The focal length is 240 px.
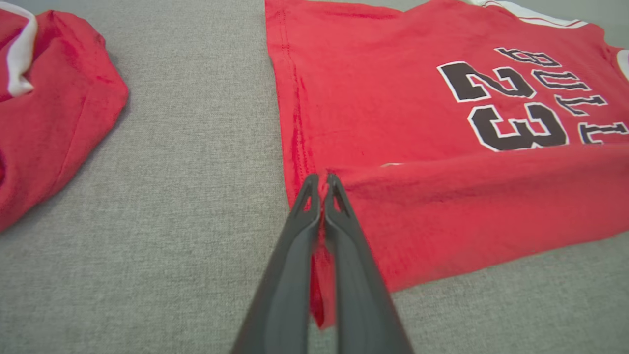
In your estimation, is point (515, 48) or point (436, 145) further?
point (515, 48)

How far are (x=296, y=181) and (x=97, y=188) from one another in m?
0.12

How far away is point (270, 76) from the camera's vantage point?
7.50 inches

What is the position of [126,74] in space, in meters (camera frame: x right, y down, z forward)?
(-0.148, -0.075, 0.184)

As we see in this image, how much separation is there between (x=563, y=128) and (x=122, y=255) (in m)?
0.31

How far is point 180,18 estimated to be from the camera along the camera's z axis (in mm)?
228

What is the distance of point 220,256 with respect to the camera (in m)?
0.13

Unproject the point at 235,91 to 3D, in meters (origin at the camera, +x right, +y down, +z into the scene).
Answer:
(-0.059, -0.059, 0.180)

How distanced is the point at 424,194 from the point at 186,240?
5.40 inches

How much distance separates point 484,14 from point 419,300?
0.31 meters

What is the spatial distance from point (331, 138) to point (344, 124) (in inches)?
0.67

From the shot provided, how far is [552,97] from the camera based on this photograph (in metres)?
0.20

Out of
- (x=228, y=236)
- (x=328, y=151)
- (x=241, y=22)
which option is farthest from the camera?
(x=241, y=22)

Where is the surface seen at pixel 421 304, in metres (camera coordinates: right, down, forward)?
(0.056, 0.071, 0.124)

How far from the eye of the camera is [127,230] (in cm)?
12.8

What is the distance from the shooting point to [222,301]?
117 millimetres

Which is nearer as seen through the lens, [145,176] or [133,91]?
[145,176]

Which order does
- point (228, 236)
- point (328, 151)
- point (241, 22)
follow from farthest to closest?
point (241, 22), point (328, 151), point (228, 236)

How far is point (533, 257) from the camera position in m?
0.14

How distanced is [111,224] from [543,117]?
1.017 ft

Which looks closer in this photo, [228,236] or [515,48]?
[228,236]

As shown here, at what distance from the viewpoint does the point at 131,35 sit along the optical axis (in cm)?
21.0

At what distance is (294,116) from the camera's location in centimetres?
16.4
